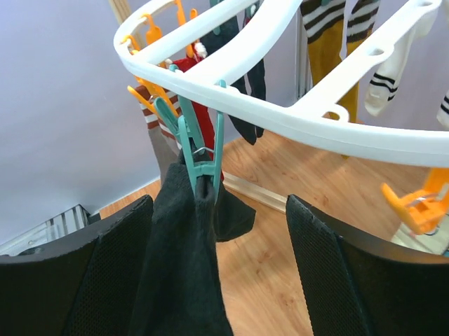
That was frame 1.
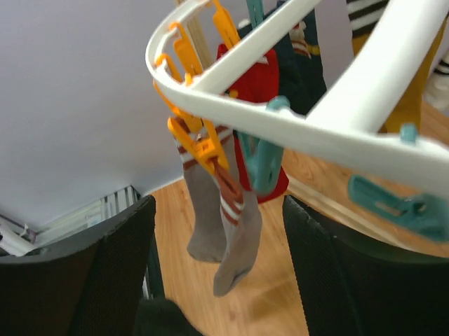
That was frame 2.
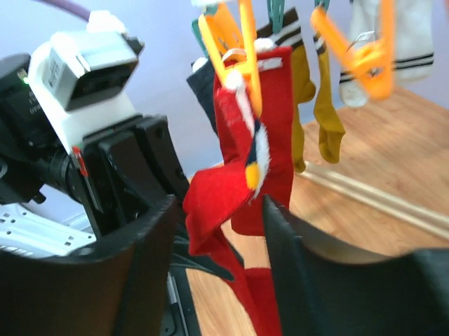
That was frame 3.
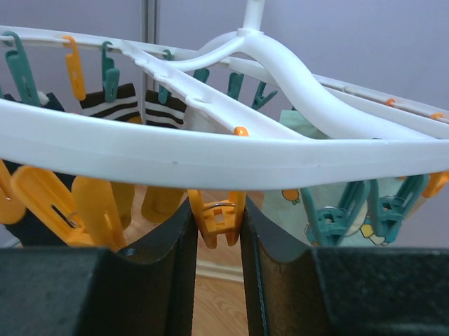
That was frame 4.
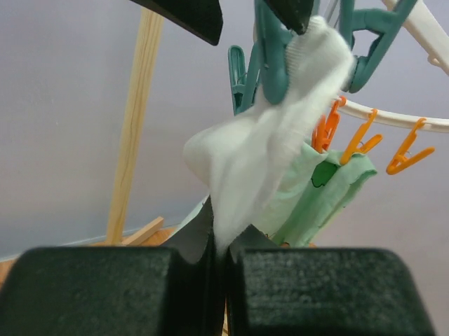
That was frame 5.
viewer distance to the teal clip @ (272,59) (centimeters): 9
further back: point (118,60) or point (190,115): point (190,115)
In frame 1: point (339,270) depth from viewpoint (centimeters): 9
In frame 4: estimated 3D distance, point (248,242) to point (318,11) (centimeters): 52
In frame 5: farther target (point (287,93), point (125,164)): point (125,164)
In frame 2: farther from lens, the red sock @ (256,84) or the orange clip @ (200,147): red sock
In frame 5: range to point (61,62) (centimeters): 36
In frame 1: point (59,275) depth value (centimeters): 7
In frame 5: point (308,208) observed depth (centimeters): 35
